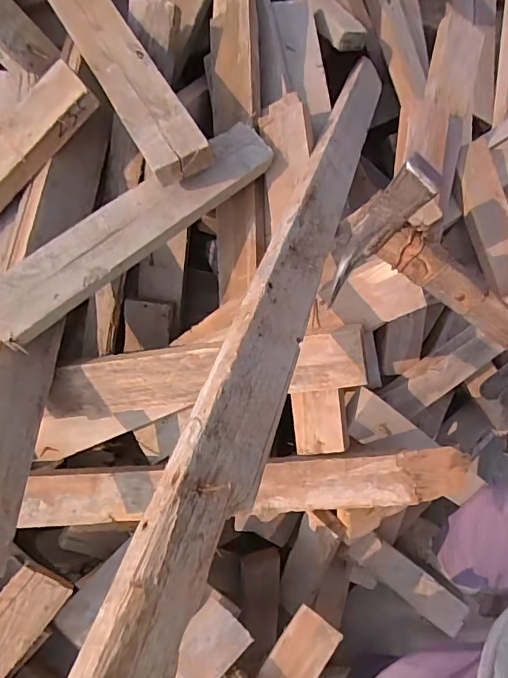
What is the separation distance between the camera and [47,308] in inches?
25.92

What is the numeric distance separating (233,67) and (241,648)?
3.103 feet

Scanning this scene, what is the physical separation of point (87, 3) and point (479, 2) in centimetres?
120.9

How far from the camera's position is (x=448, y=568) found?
1010 millimetres

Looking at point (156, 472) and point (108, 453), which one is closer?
point (156, 472)

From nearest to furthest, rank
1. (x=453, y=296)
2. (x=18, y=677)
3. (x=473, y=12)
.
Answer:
(x=453, y=296) → (x=18, y=677) → (x=473, y=12)

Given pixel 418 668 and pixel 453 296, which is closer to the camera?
pixel 453 296

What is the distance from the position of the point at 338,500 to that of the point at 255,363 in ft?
1.252

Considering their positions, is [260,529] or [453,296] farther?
[260,529]

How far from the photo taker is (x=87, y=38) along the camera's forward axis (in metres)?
0.786

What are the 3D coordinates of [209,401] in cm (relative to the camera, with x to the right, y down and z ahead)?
(-3.9, 6.5, 44.3)

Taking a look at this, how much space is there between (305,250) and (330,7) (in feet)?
2.243

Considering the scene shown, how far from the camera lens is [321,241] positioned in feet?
2.262

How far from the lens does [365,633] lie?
104.6 centimetres

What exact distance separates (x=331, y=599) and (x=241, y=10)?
1.163 m

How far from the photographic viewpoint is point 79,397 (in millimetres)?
743

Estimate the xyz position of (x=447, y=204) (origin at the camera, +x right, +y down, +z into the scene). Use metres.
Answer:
(0.408, -0.264, 0.976)

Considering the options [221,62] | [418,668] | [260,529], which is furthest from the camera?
[260,529]

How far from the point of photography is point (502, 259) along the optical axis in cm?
98.9

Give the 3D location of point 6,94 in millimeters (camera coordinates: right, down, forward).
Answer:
(-365, -355, 793)

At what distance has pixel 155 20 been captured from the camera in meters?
0.777

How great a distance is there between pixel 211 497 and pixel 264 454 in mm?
83

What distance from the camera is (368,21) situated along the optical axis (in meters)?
1.096
